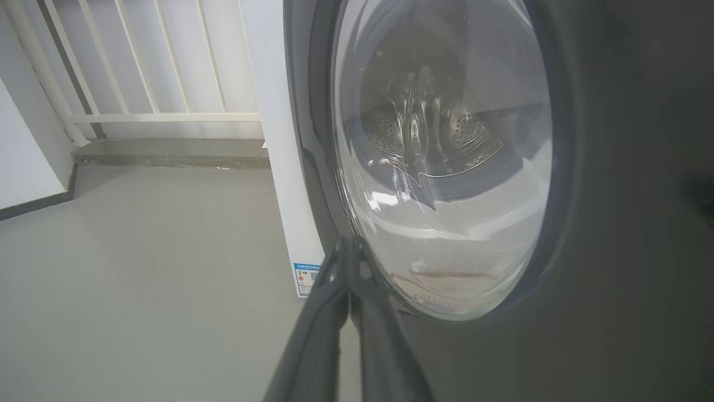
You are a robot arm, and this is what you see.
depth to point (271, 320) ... 62.4 centimeters
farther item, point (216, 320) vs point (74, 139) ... point (74, 139)
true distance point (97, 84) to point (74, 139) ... 29.2 centimeters
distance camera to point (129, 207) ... 101.3 centimeters
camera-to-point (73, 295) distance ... 68.3 centimeters
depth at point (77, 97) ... 122.7 centimeters
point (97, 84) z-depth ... 120.7 centimeters
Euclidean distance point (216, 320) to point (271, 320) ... 12.7 centimeters
